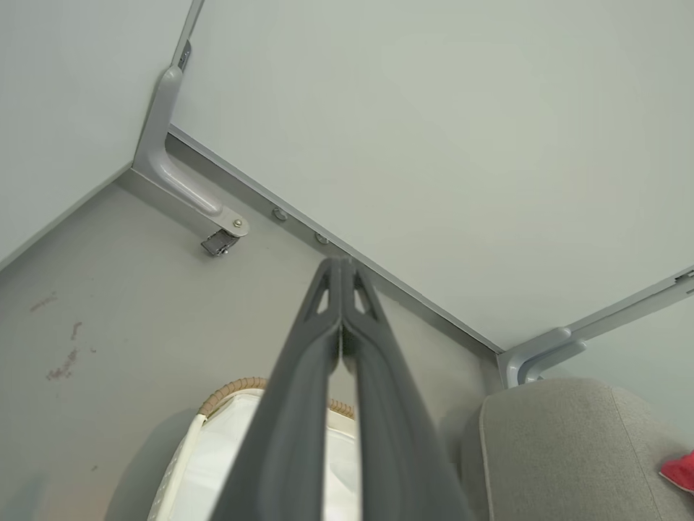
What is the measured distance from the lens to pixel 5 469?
13.19 inches

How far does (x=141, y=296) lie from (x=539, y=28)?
2.212ft

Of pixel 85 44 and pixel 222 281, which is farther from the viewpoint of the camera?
pixel 222 281

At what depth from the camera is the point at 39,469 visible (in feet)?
1.155

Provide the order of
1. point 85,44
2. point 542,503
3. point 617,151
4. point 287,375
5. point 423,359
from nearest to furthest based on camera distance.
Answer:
point 287,375 → point 85,44 → point 542,503 → point 617,151 → point 423,359

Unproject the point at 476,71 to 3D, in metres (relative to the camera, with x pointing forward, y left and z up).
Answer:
(0.505, -0.190, 0.275)

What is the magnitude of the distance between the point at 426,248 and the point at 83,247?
1.992ft

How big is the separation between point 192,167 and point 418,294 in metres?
0.572

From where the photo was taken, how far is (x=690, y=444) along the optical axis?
0.533 m

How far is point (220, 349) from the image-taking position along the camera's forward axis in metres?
0.548

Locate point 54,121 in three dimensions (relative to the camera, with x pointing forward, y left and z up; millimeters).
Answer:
(300, 268, 128)

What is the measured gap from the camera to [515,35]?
468 millimetres

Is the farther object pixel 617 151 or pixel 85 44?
pixel 617 151

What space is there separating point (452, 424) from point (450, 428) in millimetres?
11

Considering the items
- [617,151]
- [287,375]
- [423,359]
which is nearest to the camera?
[287,375]

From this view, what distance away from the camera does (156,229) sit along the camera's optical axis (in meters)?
0.587

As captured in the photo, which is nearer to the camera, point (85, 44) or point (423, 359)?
point (85, 44)

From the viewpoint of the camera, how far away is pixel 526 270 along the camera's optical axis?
742mm

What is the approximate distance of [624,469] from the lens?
1.529 feet

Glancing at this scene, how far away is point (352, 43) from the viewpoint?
501 millimetres

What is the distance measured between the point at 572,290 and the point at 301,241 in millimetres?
592

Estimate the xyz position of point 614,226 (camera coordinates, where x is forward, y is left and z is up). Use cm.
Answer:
(64.7, -48.9, 6.2)

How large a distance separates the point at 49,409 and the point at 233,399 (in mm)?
219
